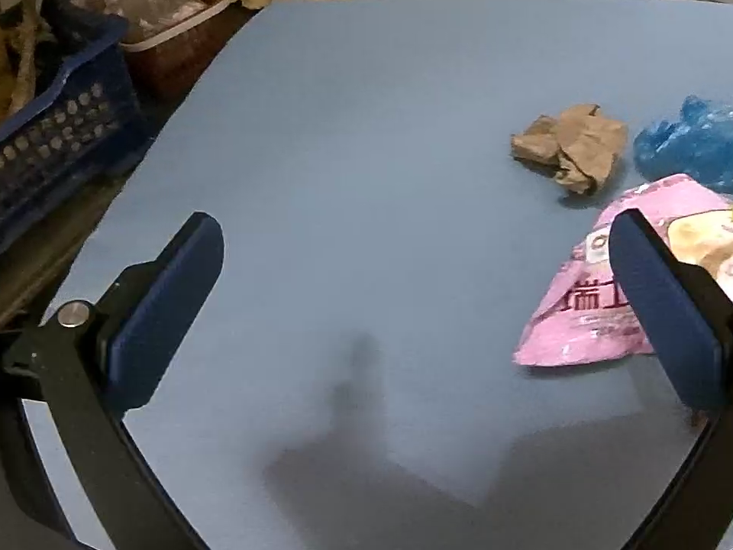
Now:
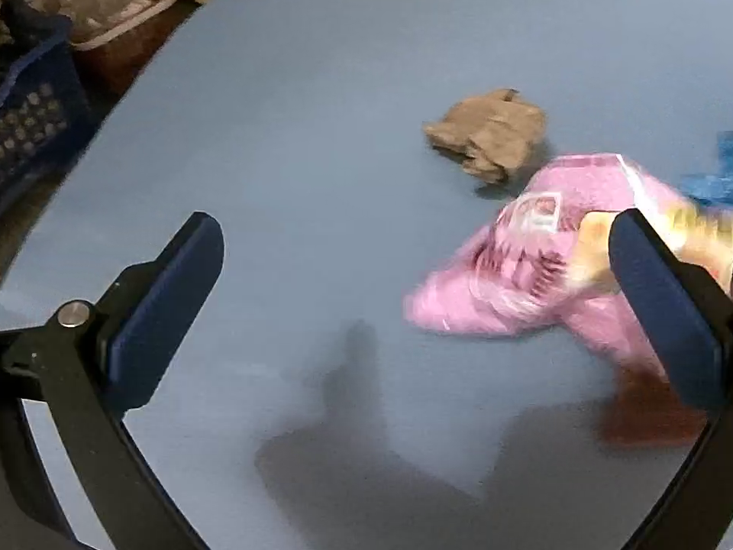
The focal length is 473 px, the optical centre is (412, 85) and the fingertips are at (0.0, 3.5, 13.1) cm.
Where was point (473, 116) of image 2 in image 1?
[569, 130]
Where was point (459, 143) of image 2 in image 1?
[548, 155]
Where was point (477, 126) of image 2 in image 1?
[572, 139]
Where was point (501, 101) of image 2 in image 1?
[588, 116]
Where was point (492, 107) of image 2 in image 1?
[582, 121]
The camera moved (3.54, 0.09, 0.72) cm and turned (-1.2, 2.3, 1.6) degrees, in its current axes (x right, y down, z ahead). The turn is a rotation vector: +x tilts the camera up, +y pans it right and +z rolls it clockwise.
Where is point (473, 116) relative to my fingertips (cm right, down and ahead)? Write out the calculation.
Same point in image 1: (569, 130)
Lens distortion: too large to triangulate
Depth by eye: about 20.0 cm
Right of the camera = (x - centre x) * depth / focal length = (473 - 412) * 20.0 / 473 = 2.6 cm
Down from the camera = (y - centre y) * depth / focal length = (116 - 85) * 20.0 / 473 = 1.3 cm
From the fingertips = (right, down, depth) - fingertips = (2.6, 1.3, 20.0) - (0.0, 3.5, 13.1) = (2.6, -2.2, 6.9) cm
Between the fingers? no
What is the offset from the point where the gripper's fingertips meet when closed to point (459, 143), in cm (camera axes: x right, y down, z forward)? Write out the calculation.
Same point in image 1: (548, 155)
Lens distortion: small
Corrected for the turn = (548, 155) rotated by (1.2, -2.3, -1.6) degrees = (529, 141)
Disparity in x = 529 - 459 = 70 px
Pixels from centre = 529 - 412 = 117 px
Depth = (focal length * move right - pixels from centre * move ahead) / disparity = (473 * 3.54 - 117 * 0.72) / 70 = (1674.42 - 84.24) / 70 = 1590.18 / 70 = 22.7 cm
Right of the camera = (x - centre x) * depth / focal length = (459 - 412) * 22.7 / 473 = 2.3 cm
Down from the camera = (y - centre y) * depth / focal length = (143 - 85) * 22.7 / 473 = 2.8 cm
From the fingertips = (right, down, depth) - fingertips = (2.3, 2.8, 22.7) - (0.0, 3.5, 13.1) = (2.3, -0.7, 9.6) cm
Between the fingers? no
